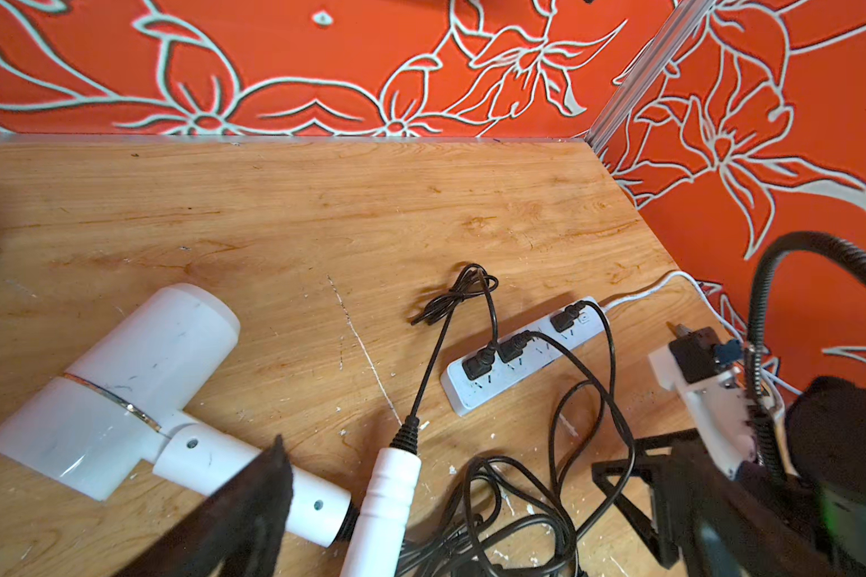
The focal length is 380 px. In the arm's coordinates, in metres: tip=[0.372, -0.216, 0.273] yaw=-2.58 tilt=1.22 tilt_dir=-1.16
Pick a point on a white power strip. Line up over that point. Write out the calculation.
White power strip: pixel (467, 393)
Spot straight below the gripper: (349, 549)
Offset right in the picture ≈ 0.086 m
Offset up in the picture ≈ 0.115 m
Picture right, in the arm's axes = (cos(yaw), sin(yaw)) = (cos(-2.58), sin(-2.58)) = (-0.846, -0.533)
Picture up, in the arm's axes = (-sin(yaw), cos(yaw)) = (0.533, -0.846)
Move = offset right × picture right + offset up × picture up = 0.086 × (-0.846, -0.533) + 0.115 × (0.533, -0.846) = (-0.011, -0.143) m
Target = tip + move = (0.372, -0.216) + (-0.011, -0.143) = (0.361, -0.359) m
Distance to move = √((-0.011)² + (-0.143)²) = 0.143 m
Already lined up (within 0.02 m)? 0.143 ≥ 0.02, so no
